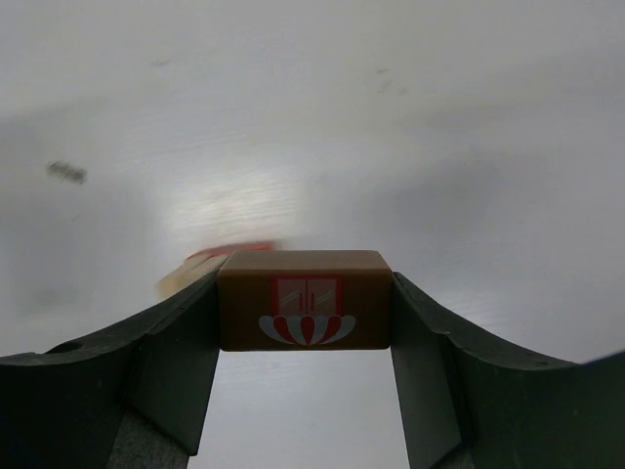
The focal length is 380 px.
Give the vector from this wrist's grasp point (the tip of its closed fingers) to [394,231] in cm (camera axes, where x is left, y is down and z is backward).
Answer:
(-6.3, -2.0, -15.1)

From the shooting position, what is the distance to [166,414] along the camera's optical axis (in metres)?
0.090

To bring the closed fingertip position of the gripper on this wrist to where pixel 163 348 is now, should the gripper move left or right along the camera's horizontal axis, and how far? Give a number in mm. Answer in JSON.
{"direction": "left", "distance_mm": 31}

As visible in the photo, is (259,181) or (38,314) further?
(38,314)

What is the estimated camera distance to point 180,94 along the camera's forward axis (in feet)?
0.958

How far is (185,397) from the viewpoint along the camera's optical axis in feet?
0.333

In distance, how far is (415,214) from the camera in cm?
29.8

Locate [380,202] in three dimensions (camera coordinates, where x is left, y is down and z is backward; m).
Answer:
(-0.046, -0.022, -0.298)

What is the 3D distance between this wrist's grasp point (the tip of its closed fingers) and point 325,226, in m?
0.155

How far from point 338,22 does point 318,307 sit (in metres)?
0.236

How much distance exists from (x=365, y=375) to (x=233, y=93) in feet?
0.817

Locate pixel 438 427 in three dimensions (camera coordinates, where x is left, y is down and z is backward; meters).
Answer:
(-0.025, 0.042, -0.081)

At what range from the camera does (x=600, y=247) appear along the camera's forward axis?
0.969ft

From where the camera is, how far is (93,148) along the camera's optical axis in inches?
11.83

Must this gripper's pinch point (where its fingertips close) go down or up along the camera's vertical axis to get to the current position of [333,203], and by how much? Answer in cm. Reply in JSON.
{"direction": "up", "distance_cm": 4.1}

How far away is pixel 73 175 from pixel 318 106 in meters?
0.203

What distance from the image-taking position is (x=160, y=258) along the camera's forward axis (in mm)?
311

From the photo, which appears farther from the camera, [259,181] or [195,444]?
[259,181]

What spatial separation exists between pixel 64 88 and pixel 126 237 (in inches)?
4.90

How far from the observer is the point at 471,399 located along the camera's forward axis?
6.4 cm

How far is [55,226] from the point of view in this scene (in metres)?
0.311

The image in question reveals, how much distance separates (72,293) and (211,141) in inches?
6.88

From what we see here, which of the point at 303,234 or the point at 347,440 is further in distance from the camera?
the point at 347,440

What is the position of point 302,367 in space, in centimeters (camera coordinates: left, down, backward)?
(1.6, 11.4, -31.9)

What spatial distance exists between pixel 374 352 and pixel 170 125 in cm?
24.3

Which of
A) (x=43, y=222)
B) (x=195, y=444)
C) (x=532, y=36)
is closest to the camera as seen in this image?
(x=195, y=444)

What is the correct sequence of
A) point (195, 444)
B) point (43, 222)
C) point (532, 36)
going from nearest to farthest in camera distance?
point (195, 444) → point (532, 36) → point (43, 222)
